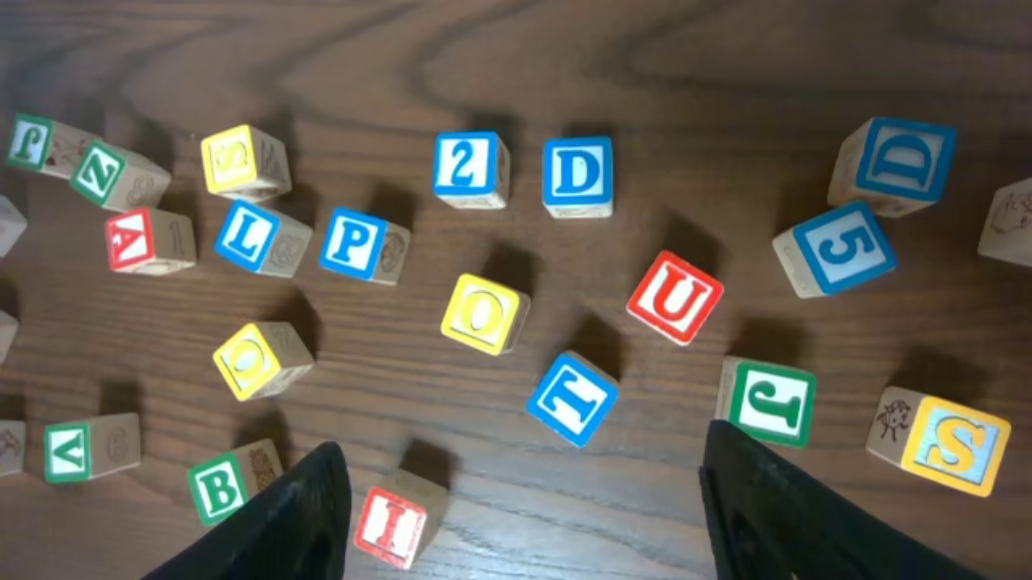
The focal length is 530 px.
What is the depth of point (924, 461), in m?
0.20
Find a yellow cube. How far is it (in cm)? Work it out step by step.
Pixel: (489, 308)
Edge pixels: (472, 347), (497, 284)
Span in the image = sqrt((497 - 472)^2 + (347 - 284)^2) = 68 px
True span: about 3.0 cm
Distance from the camera = focal length * true span / span in the image = 530 * 3.0 / 68 = 23.4 cm
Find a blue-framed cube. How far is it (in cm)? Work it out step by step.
Pixel: (578, 155)
Edge pixels: (542, 178), (611, 178)
Span in the image = 611 - 542 = 69 px
True span: about 3.0 cm
Distance from the camera = focal length * true span / span in the image = 530 * 3.0 / 69 = 23.0 cm
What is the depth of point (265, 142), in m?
0.28
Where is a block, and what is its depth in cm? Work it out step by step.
Pixel: (937, 437)
Edge pixels: (925, 477), (950, 402)
Span in the image = sqrt((950 - 925)^2 + (477 - 402)^2) = 79 px
True span: about 3.0 cm
Distance from the camera = focal length * true span / span in the image = 530 * 3.0 / 79 = 20.1 cm
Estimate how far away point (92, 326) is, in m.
0.32
